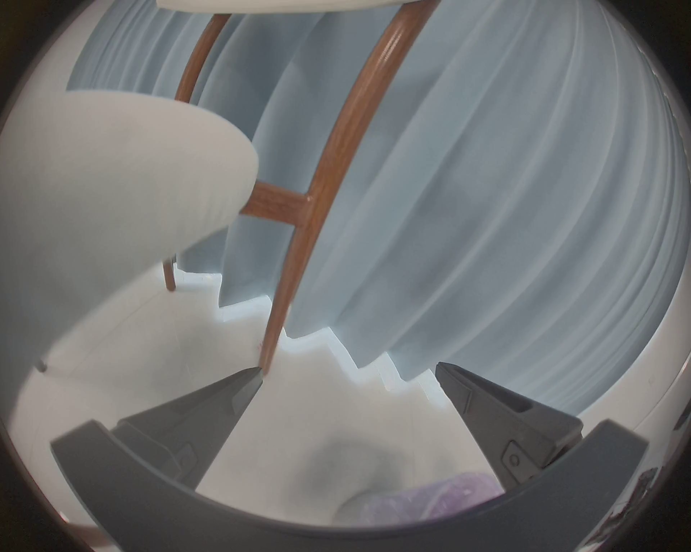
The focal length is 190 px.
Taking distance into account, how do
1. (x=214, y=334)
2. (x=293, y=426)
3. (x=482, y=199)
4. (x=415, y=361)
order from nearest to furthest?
1. (x=482, y=199)
2. (x=293, y=426)
3. (x=214, y=334)
4. (x=415, y=361)

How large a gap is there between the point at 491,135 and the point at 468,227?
0.176 meters

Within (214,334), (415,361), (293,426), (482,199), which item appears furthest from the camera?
(415,361)

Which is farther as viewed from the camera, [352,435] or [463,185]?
[352,435]

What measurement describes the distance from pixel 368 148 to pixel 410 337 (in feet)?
1.534

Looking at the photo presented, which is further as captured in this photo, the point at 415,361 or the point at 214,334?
the point at 415,361

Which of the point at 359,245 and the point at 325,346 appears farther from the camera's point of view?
the point at 325,346

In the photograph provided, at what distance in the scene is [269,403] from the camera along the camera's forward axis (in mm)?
336

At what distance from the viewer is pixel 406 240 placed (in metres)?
0.363

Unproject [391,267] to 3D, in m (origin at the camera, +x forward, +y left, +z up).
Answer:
(0.393, -0.100, 0.021)

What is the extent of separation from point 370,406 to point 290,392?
0.215 metres

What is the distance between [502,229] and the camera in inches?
12.53

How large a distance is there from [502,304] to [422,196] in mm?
286

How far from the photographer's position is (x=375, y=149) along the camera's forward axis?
22.3cm

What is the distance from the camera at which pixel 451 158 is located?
0.273 metres

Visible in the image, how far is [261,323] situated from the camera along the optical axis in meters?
0.479

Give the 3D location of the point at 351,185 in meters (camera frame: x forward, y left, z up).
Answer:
(0.251, -0.009, 0.130)

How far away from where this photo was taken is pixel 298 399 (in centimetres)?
37.5

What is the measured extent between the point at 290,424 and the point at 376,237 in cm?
42.4

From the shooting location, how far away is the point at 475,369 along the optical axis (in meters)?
0.468

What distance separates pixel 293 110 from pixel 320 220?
8.19 inches

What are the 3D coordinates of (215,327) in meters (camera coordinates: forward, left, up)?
(0.400, 0.324, -0.128)

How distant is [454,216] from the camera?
0.295 metres
